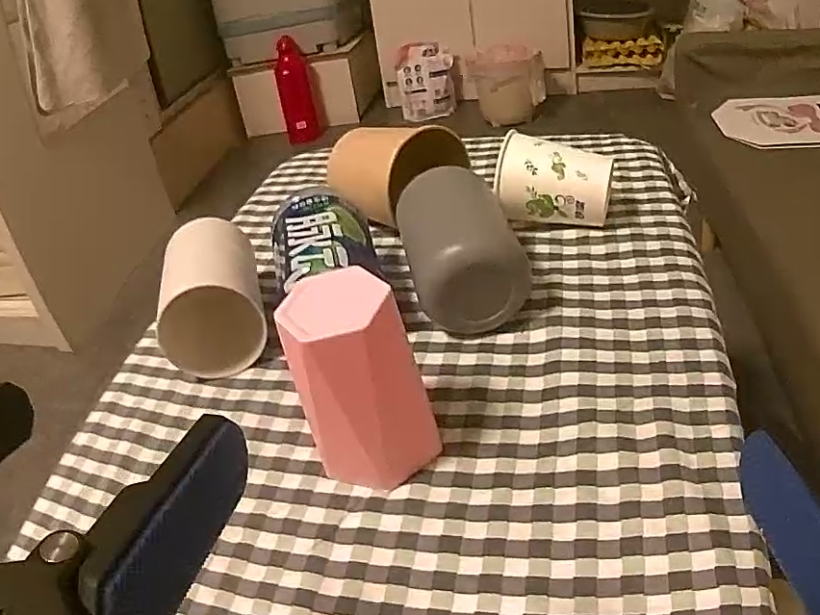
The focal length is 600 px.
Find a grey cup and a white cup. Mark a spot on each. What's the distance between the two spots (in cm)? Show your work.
Grey cup: pixel (467, 258), depth ≈ 33.1 cm
White cup: pixel (210, 327), depth ≈ 33.9 cm
Difference across the image ≈ 16.8 cm
Depth difference = 33.9 - 33.1 = 0.8 cm
Distance = √(difference across the image² + depth difference²) = √(16.8² + 0.8²) = 16.8 cm
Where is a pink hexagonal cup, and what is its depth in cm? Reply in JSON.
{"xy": [354, 371], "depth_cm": 23.8}
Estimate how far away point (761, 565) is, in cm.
21.6
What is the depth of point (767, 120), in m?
1.049
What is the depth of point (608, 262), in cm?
41.1
